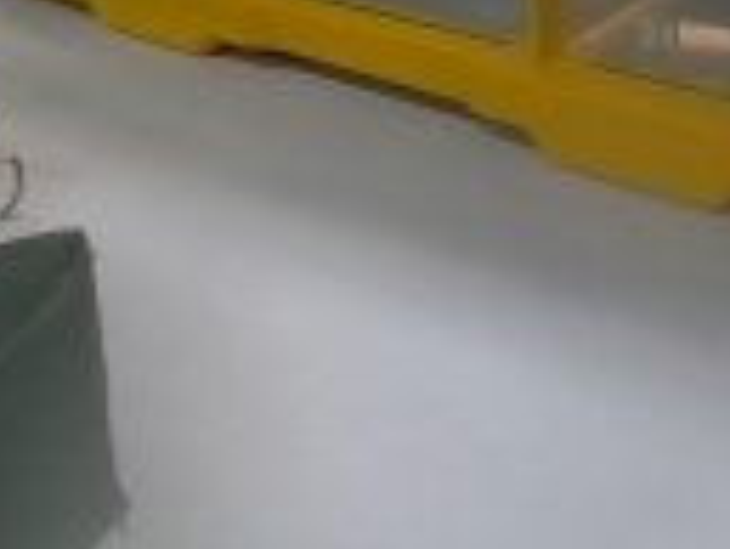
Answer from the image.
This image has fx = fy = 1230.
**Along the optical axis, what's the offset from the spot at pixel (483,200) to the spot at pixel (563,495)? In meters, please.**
About -0.092 m.

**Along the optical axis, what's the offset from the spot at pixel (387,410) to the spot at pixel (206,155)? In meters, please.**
About 0.104 m.

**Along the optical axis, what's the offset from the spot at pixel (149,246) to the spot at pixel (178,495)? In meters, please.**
About -0.078 m.

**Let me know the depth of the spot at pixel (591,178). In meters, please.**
About 0.313 m.

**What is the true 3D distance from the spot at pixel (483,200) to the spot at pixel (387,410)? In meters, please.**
About 0.083 m.

